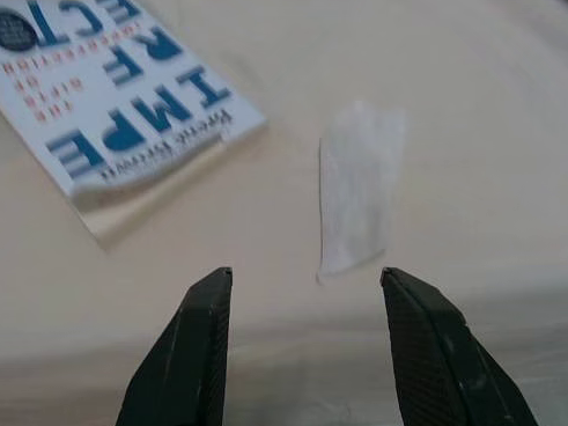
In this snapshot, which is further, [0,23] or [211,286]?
[0,23]

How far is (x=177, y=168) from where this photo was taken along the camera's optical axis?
30.7 centimetres

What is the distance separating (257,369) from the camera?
0.977 feet

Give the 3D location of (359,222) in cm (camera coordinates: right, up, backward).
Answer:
(4.7, -0.6, -29.4)

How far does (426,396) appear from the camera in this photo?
80 mm

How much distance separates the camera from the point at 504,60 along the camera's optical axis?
351 mm

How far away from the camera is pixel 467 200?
0.297 meters

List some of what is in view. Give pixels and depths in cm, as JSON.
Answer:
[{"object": "book", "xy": [108, 104], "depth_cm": 32.7}, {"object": "paper", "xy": [359, 184], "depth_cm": 30.7}]

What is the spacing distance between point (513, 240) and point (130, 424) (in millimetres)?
270

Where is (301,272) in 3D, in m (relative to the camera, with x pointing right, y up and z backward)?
(0.010, -0.036, -0.285)

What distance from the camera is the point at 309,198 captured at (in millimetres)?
307

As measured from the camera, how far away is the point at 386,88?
34.7cm

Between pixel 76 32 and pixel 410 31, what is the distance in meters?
0.259

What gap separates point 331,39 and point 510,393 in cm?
34.7

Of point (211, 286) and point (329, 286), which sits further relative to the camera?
point (329, 286)

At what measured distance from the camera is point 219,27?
1.279 ft

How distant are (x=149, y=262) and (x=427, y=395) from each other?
0.239 meters

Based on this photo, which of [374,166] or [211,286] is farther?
[374,166]
